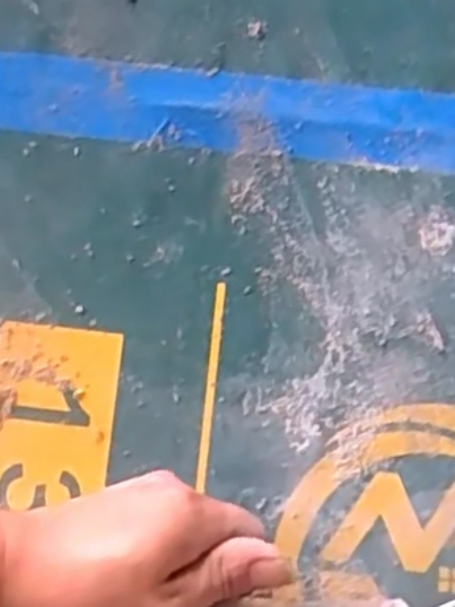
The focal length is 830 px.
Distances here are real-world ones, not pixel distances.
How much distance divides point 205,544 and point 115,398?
0.351 feet

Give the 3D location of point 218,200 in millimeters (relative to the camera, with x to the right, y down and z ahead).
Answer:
(-5, -57, 452)

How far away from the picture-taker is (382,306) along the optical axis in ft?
1.476

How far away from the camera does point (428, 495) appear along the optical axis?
0.439 meters

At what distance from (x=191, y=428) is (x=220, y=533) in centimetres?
8.2

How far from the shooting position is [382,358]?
1.464 feet

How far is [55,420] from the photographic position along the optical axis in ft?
1.428

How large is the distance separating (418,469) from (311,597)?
8.5 centimetres

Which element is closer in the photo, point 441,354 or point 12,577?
point 12,577

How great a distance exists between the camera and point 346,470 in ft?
1.442

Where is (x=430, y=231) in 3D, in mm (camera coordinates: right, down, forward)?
(110, -40, 454)

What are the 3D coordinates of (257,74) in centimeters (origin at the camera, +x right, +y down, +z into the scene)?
(1.7, -13.0, 46.0)

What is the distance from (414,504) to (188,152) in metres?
0.221

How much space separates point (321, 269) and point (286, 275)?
0.065ft

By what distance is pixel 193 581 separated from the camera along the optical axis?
1.145ft

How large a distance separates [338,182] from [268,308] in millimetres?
81

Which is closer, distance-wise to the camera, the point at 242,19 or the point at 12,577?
the point at 12,577

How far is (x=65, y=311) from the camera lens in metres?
0.441

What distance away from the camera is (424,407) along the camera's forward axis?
0.445 m

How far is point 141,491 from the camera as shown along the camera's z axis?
368 mm

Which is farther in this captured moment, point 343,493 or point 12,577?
point 343,493
